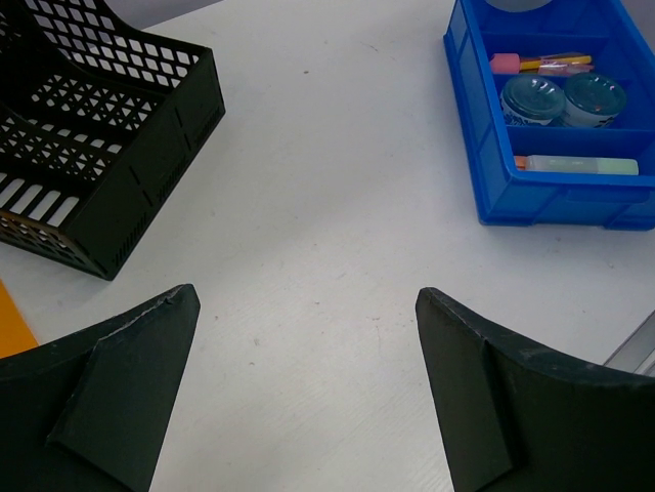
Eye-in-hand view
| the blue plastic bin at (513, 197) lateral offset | 8 in to the right. |
